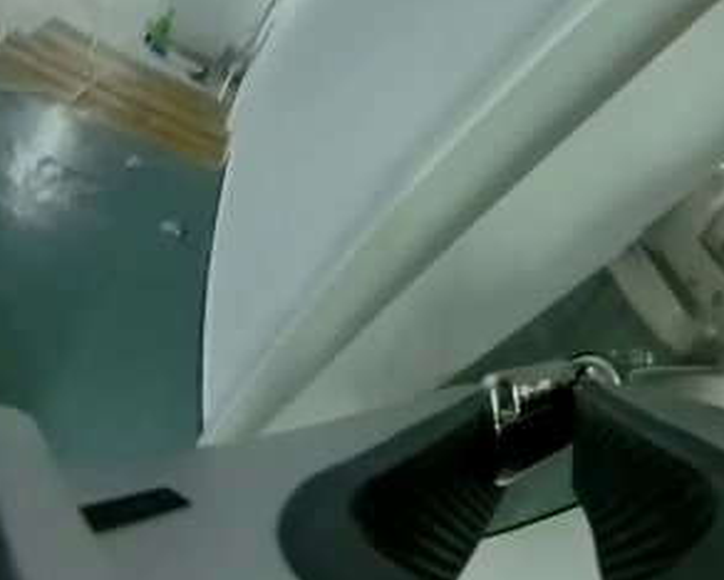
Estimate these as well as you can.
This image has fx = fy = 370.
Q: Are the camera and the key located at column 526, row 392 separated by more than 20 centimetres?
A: No.
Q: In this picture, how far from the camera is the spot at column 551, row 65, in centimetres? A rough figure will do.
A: Maybe 18 centimetres.
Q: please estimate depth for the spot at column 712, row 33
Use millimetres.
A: The depth is 77 millimetres.
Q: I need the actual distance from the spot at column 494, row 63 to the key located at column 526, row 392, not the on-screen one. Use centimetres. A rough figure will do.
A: Approximately 26 centimetres.
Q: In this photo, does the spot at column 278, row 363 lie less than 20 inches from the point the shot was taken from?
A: Yes.
